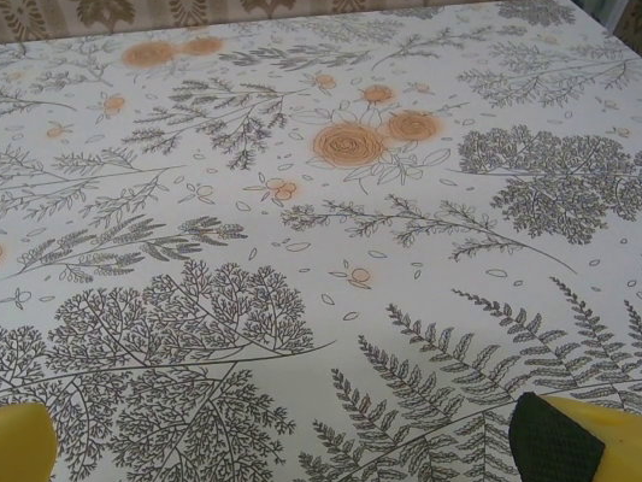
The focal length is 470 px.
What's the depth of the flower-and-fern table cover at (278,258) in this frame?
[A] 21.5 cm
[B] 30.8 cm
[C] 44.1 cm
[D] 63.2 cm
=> [A]
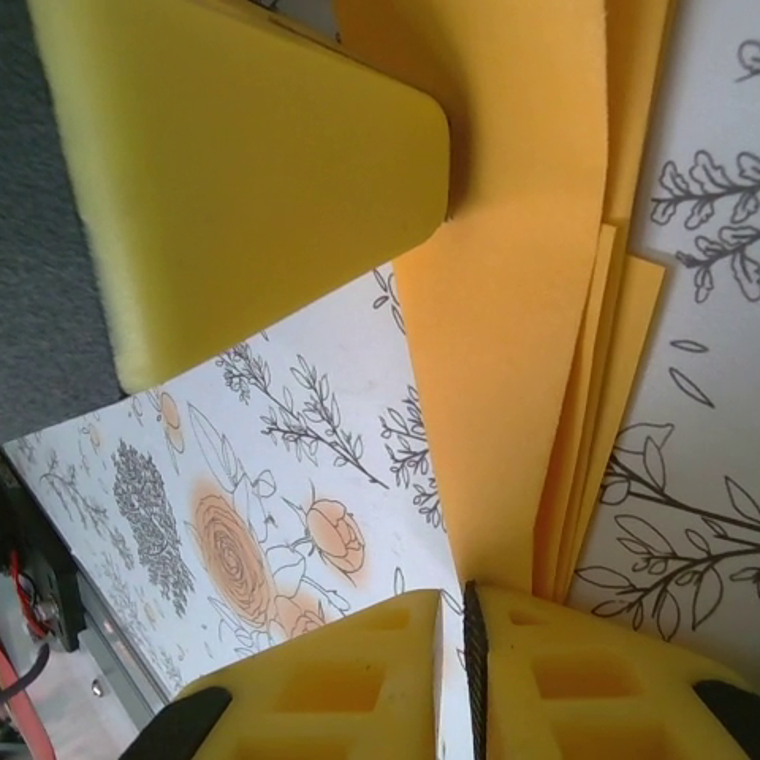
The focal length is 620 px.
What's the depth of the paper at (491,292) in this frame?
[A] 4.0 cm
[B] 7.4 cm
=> [B]
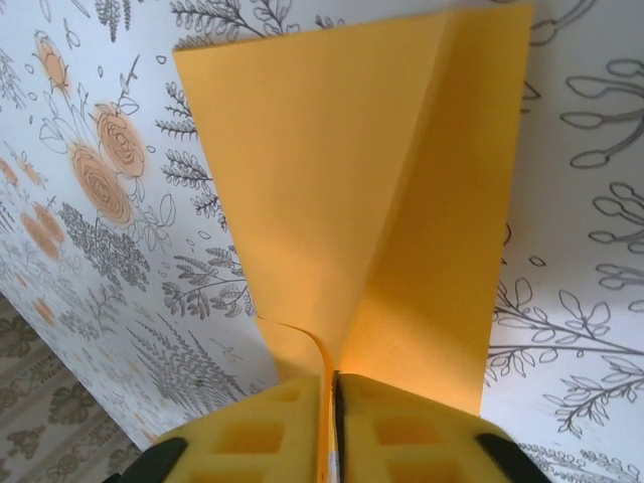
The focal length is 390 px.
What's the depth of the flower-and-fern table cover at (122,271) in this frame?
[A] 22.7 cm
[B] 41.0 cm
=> [A]
